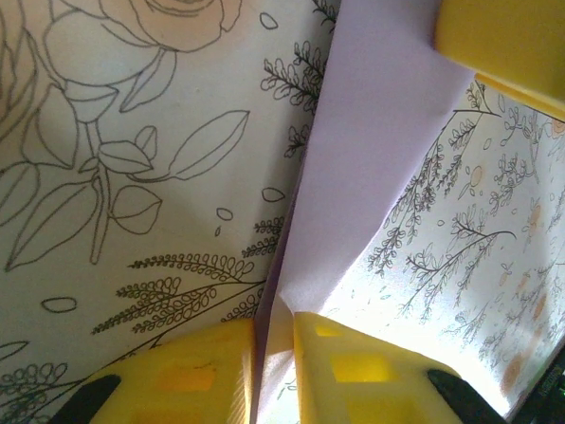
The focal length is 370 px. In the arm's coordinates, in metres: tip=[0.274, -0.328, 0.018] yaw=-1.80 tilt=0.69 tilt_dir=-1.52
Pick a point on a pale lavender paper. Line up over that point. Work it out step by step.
Pale lavender paper: pixel (391, 92)
Going straight down, the gripper lands at: (272, 332)
Gap right in the image ≈ 0.031 m
Gap up in the image ≈ 0.057 m
Image right, in the arm's axes = (cos(yaw), sin(yaw)) = (cos(-1.80), sin(-1.80)) = (-0.227, -0.974)
Image up, in the arm's axes = (-sin(yaw), cos(yaw)) = (0.974, -0.227)
Move = gap right × image right + gap up × image up = 0.031 × (-0.227, -0.974) + 0.057 × (0.974, -0.227) = (0.048, -0.043) m
Goal = tip + move = (0.274, -0.328) + (0.048, -0.043) = (0.322, -0.371) m
Distance to move = √(0.048² + (-0.043)²) = 0.064 m
Lined up before moving (within 0.02 m)? 0.064 ≥ 0.02, so no
